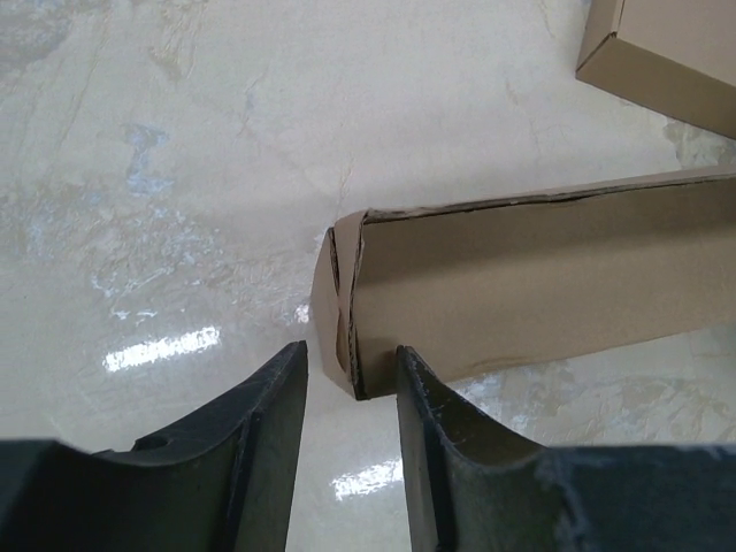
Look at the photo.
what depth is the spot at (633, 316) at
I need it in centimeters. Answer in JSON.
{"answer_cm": 17.3}
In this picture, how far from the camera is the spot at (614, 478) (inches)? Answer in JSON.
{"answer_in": 1.2}
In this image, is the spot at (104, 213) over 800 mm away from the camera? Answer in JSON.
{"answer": false}
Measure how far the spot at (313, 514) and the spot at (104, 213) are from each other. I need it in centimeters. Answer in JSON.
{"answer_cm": 25.9}
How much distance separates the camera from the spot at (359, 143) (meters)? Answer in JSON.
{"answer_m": 0.359}
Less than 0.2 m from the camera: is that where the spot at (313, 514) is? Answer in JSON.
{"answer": false}
